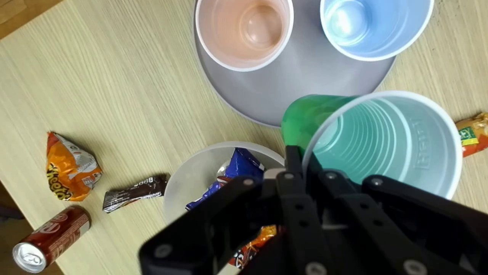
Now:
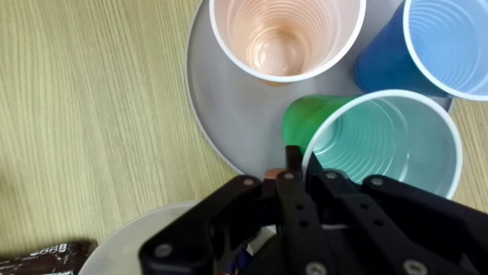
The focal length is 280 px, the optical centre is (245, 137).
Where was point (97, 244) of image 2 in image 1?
[169, 175]
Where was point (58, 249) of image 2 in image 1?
[149, 181]
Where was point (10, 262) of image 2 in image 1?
[124, 191]
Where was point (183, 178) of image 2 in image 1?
[213, 127]
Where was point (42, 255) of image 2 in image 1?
[141, 185]
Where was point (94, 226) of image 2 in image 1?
[165, 165]
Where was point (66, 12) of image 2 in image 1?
[106, 24]
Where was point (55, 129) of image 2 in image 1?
[124, 108]
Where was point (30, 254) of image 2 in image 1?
[134, 185]
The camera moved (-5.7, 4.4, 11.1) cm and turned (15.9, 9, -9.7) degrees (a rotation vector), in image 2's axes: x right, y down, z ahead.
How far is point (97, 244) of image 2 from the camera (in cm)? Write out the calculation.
Match in image 1: (169, 175)
Lens distortion: small
Corrected for the turn = (169, 175) rotated by (-15.9, -9, 9.7) degrees = (98, 244)
Disparity in x = 98 - 97 = 1 px, too small to triangulate
Estimated depth ≈ 29.6 cm
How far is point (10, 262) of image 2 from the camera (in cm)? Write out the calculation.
Match in image 1: (124, 191)
Lens distortion: small
Corrected for the turn = (124, 191) rotated by (-15.9, -9, 9.7) degrees = (36, 257)
Disparity in x = 36 - 10 = 26 px
Pixels from centre = 36 - 245 = -209 px
Depth = (focal length · move right - pixels from centre · move ahead) / disparity = (280 · (-5.7) - (-209) · 11.1) / 26 = (-1596 - (-2319.9)) / 26 = 723.9 / 26 = 27.8 cm
